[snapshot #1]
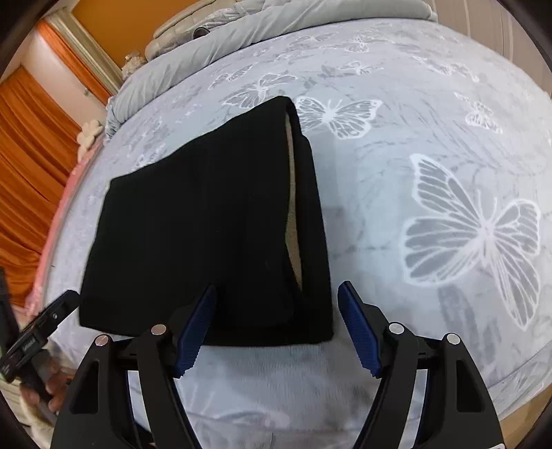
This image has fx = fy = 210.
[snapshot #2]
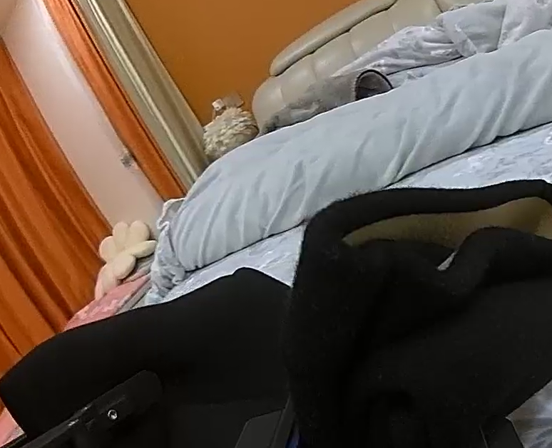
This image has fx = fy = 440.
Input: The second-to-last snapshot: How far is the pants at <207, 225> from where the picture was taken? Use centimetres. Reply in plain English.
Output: I'd estimate 14.4 cm.
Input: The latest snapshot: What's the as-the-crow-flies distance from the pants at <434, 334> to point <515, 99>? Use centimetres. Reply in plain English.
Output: roughly 68.8 cm
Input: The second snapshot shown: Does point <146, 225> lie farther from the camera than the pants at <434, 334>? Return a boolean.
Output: True
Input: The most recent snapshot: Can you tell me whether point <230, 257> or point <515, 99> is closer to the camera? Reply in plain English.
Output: Closer: point <515, 99>
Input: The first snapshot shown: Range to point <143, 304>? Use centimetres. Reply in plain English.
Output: Looks like 15.0 cm.
